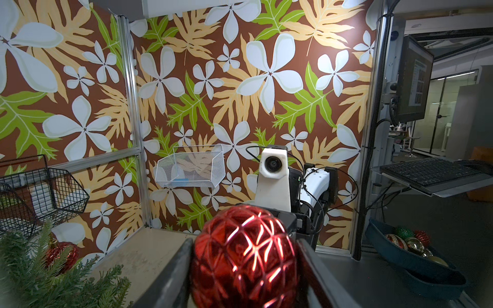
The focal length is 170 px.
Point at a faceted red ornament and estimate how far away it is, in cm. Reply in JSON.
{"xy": [244, 273], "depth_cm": 6.6}
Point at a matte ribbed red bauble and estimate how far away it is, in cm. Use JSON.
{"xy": [420, 234], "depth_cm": 64.3}
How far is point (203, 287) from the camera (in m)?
0.07
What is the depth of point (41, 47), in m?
0.52
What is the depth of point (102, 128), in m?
0.71
